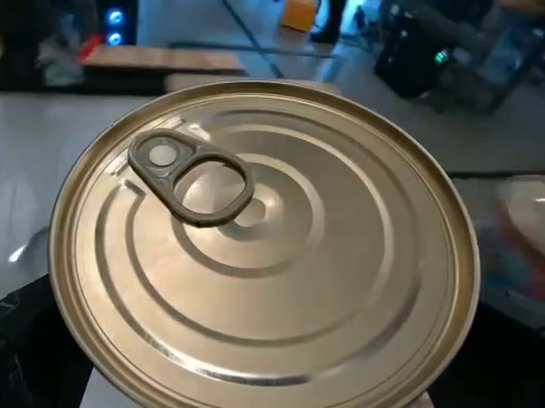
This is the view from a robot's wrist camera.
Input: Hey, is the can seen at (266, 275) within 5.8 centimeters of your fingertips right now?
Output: Yes.
